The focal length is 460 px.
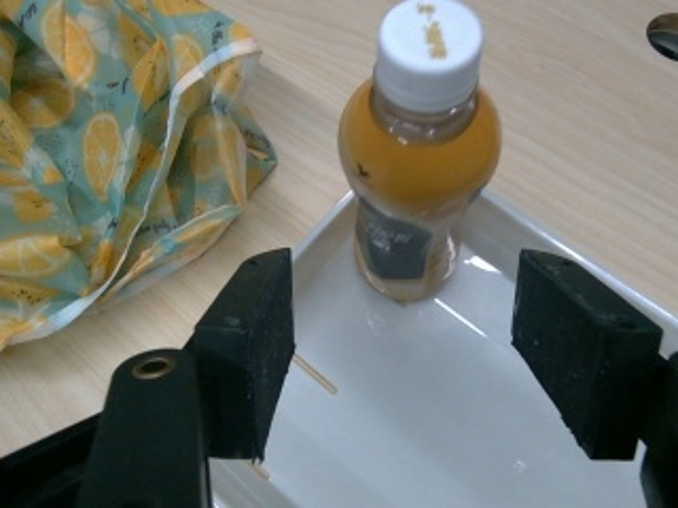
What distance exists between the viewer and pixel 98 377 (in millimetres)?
272

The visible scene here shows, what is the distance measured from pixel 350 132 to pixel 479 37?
0.052 metres

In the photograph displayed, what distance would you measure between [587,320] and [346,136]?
110mm

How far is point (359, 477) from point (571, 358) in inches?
7.53

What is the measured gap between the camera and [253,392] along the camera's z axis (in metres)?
0.074

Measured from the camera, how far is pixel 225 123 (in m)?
0.249

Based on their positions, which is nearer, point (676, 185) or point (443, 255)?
point (443, 255)

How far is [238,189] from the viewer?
259mm

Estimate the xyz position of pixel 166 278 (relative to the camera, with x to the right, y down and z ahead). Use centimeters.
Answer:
(-10.6, 1.5, 29.0)

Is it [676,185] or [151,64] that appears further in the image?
[676,185]

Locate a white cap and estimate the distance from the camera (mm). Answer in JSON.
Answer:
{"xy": [429, 60], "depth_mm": 122}

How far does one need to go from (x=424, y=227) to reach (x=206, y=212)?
155 millimetres

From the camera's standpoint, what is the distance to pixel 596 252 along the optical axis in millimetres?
274

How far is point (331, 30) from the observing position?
13.99 inches

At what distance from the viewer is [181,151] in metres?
0.301

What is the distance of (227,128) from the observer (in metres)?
0.251

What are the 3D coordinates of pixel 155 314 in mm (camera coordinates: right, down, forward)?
(-109, 36, 282)

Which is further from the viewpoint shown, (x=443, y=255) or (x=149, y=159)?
(x=149, y=159)
